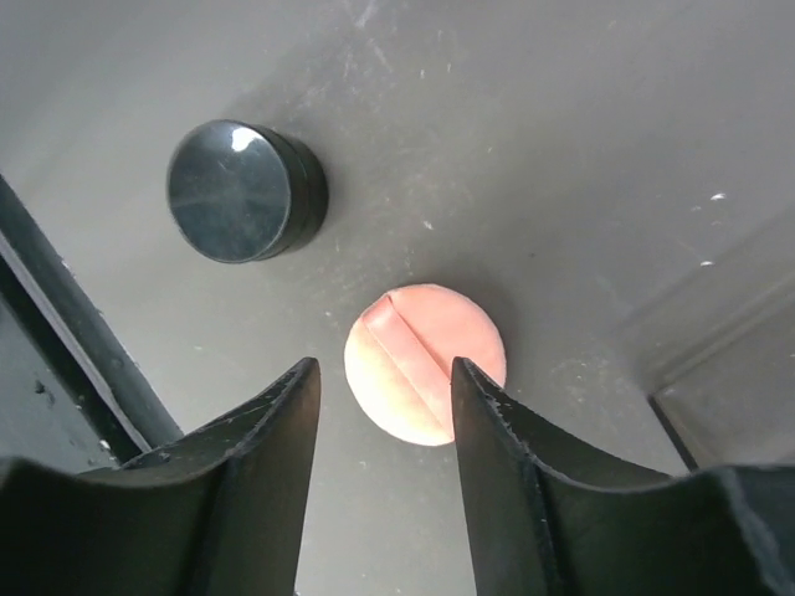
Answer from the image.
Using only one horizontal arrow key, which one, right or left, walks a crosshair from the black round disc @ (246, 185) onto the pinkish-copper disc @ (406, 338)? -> Right.
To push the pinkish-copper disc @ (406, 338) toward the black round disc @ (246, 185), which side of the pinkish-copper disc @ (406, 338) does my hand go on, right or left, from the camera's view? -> Right.
